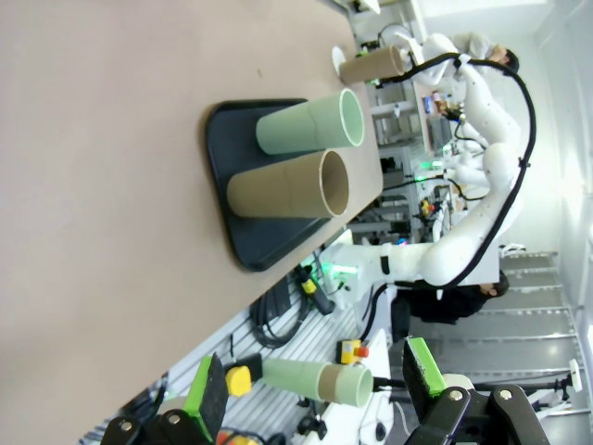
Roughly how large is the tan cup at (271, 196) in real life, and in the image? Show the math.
Actual span: about 16.8 cm
Edge pixels: (230, 206), (347, 179)
Apparent span = sqrt((347 - 230)^2 + (206 - 179)^2) = 120 px
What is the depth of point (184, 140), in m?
0.413
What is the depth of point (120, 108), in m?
0.331
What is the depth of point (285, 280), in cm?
81.4
